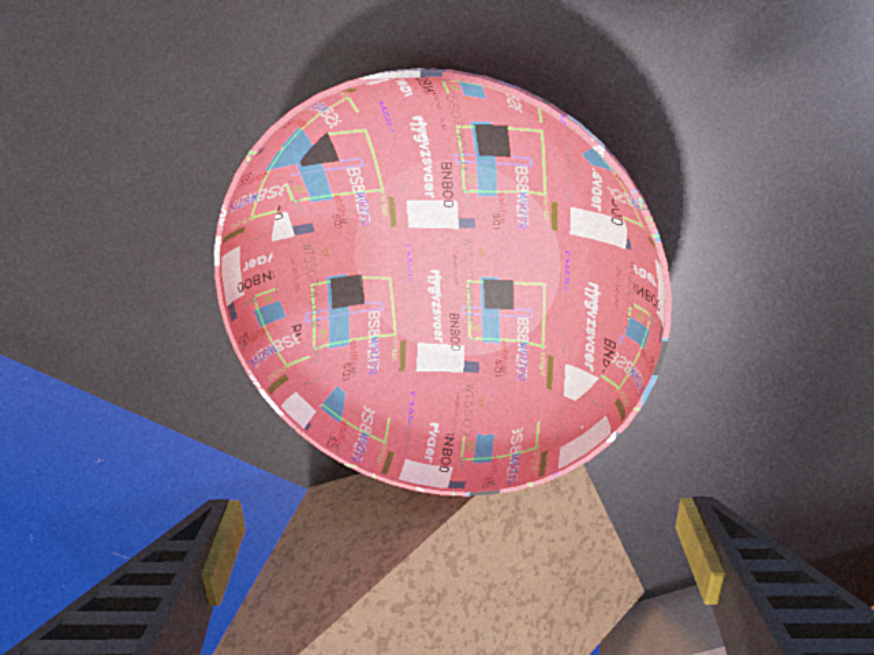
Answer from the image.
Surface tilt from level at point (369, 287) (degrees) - 1 degree
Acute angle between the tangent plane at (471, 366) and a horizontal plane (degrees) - 29 degrees
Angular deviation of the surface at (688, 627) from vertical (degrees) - 0 degrees
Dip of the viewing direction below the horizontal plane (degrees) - 60 degrees
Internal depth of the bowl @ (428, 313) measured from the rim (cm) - 4.2 centimeters
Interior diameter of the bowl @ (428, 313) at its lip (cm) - 15.0 centimeters
